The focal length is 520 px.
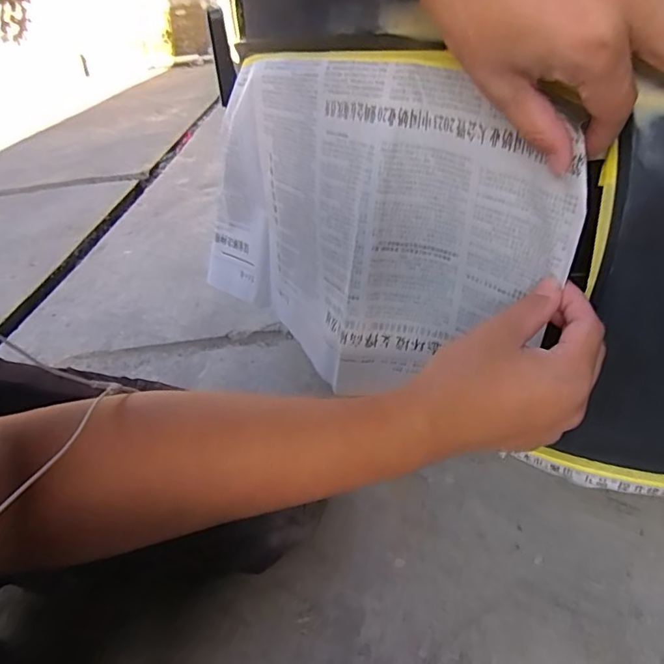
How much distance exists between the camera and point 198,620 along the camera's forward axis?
54.1 cm

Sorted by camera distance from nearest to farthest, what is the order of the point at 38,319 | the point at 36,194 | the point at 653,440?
the point at 653,440 < the point at 38,319 < the point at 36,194

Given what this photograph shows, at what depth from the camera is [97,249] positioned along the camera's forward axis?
56.20 inches

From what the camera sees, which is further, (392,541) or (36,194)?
(36,194)

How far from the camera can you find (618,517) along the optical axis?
600mm

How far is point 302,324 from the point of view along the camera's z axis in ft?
1.82

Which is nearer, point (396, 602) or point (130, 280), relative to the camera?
point (396, 602)

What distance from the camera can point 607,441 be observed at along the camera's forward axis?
38.7cm

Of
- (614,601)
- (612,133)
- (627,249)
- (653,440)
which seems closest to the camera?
(612,133)

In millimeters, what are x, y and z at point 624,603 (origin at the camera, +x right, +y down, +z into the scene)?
(291, 271, 516)

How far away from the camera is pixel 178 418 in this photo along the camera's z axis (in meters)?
0.29

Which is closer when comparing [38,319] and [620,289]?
[620,289]

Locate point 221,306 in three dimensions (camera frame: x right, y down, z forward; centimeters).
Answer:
(-23.4, -5.5, 109.9)

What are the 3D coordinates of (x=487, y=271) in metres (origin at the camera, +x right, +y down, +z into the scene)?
(0.113, -0.044, 0.376)

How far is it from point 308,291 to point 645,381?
302mm

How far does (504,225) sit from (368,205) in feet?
0.33

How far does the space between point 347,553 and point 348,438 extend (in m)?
0.35

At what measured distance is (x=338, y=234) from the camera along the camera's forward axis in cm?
43.7

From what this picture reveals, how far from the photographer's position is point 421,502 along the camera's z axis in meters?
0.63

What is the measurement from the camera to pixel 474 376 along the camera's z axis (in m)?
0.29

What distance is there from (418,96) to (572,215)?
0.13 metres

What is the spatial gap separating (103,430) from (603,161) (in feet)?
1.04

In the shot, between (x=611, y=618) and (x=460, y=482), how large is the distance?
0.20 m
